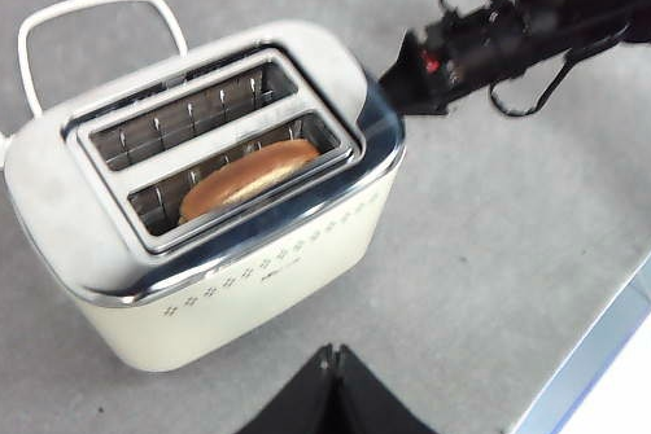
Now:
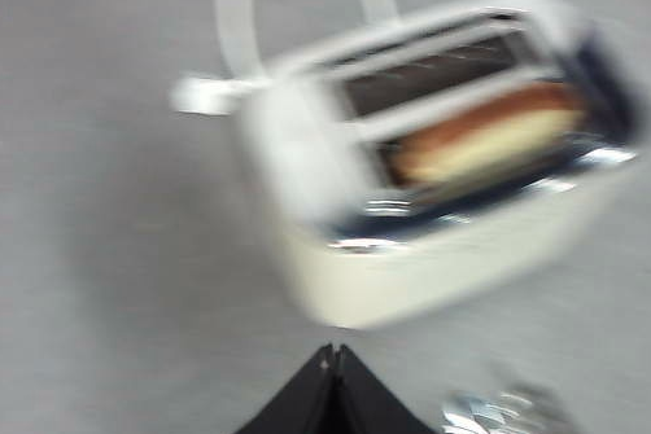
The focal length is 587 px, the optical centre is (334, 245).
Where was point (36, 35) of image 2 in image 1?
out of view
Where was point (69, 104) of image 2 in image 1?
out of view
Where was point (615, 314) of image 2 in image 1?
[425, 305]
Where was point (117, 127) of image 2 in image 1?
out of view
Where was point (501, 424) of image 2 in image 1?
hidden
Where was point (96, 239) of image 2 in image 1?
out of view
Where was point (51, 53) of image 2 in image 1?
out of view
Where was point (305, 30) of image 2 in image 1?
[94, 67]
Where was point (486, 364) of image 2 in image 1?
hidden
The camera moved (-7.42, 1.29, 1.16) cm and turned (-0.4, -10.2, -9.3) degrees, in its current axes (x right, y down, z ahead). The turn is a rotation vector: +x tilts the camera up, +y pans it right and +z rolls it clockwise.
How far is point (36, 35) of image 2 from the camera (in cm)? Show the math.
Same point in image 1: out of view, so can't triangulate
Estimated depth ≈ 63.1 cm
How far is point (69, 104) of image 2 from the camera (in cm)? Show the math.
Same point in image 1: out of view, so can't triangulate
Estimated depth ≈ 59.6 cm
